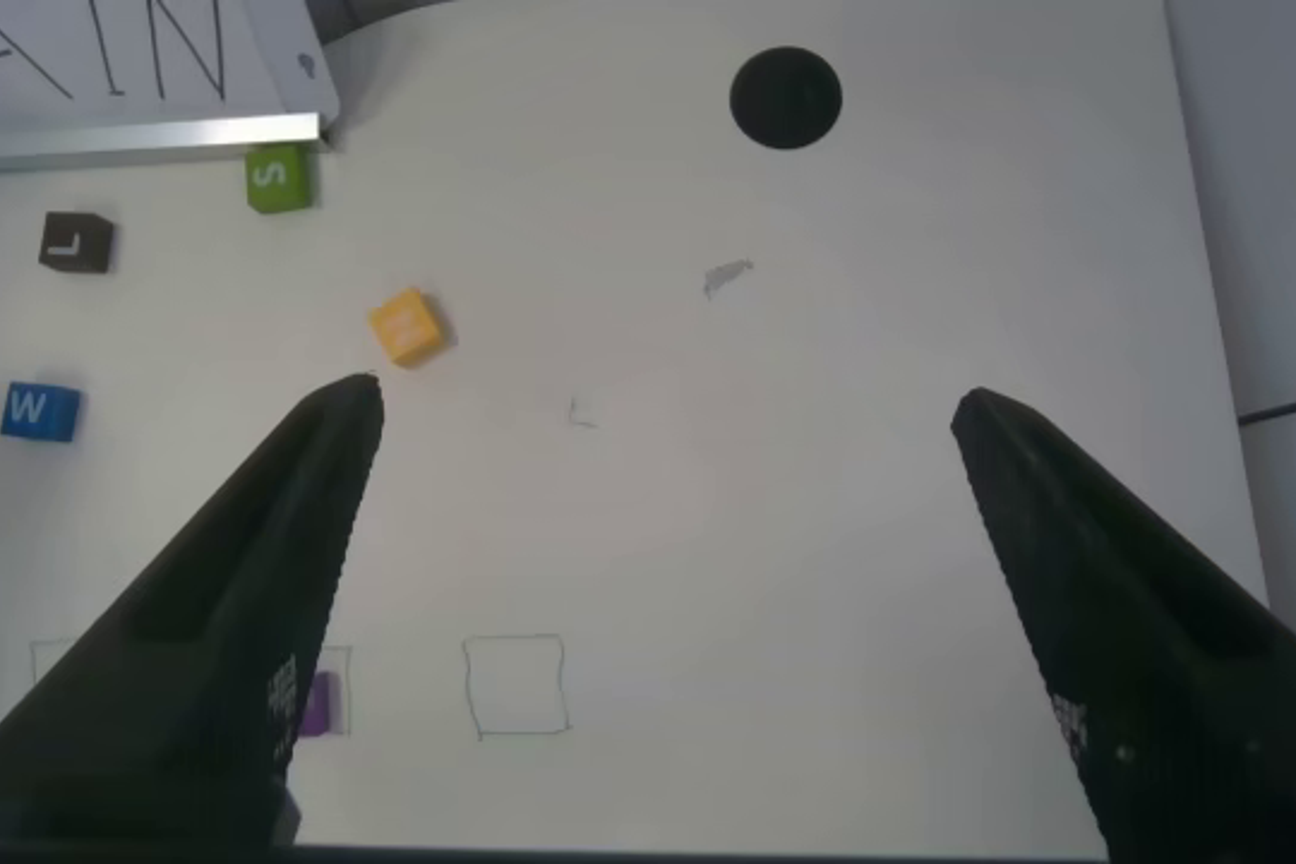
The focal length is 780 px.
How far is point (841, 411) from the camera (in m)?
0.39
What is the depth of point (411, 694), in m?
0.39
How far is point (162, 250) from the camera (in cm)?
43.2
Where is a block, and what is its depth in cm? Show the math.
Location: (80, 231)
Edges: (72, 273), (81, 213)
Span in the image = sqrt((81 - 72)^2 + (273 - 213)^2) = 61 px
Actual span: about 3.3 cm
Depth = focal length * actual span / span in the image = 780 * 3.3 / 61 = 42.2 cm
